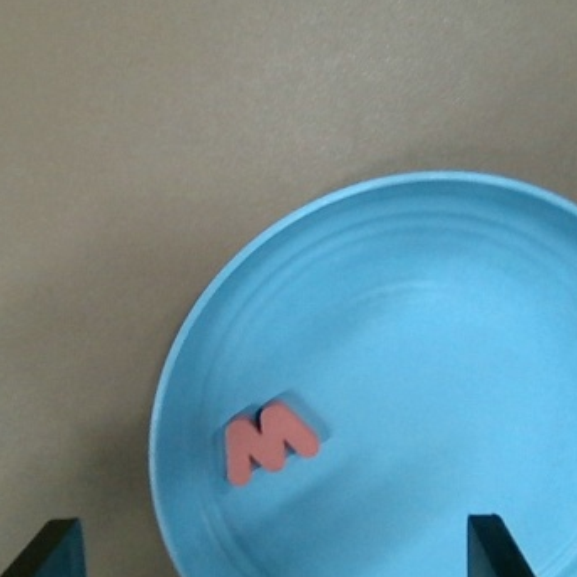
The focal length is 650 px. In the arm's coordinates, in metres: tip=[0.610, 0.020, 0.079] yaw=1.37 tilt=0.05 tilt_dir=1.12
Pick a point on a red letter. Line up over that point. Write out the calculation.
Red letter: at (261, 444)
Spot straight below the gripper: (278, 425)
Offset right in the picture ≈ -0.007 m
Offset up in the picture ≈ -0.007 m
Picture right, in the arm's axes = (cos(yaw), sin(yaw)) = (cos(1.37), sin(1.37)) = (0.199, 0.980)
Picture up, in the arm's axes = (-sin(yaw), cos(yaw)) = (-0.980, 0.199)
Move = offset right · picture right + offset up · picture up = -0.007 · (0.199, 0.980) + (-0.007) · (-0.980, 0.199) = (0.005, -0.008) m
Goal = tip + move = (0.610, 0.020) + (0.005, -0.008) = (0.615, 0.012) m
Length of the move = √(0.005² + (-0.008)²) = 0.009 m
Already lined up (within 0.02 m)? 0.009 < 0.02, so yes
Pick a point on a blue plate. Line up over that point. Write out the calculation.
Blue plate: at (481, 354)
Spot straight below the gripper: (278, 425)
Offset right in the picture ≈ 0.077 m
Offset up in the picture ≈ 0.023 m
Picture right, in the arm's axes = (cos(yaw), sin(yaw)) = (cos(1.37), sin(1.37)) = (0.199, 0.980)
Picture up, in the arm's axes = (-sin(yaw), cos(yaw)) = (-0.980, 0.199)
Move = offset right · picture right + offset up · picture up = 0.077 · (0.199, 0.980) + 0.023 · (-0.980, 0.199) = (-0.007, 0.080) m
Goal = tip + move = (0.610, 0.020) + (-0.007, 0.080) = (0.603, 0.100) m
Length of the move = √((-0.007)² + 0.080²) = 0.080 m
Already lined up (within 0.02 m)? 0.080 ≥ 0.02, so no
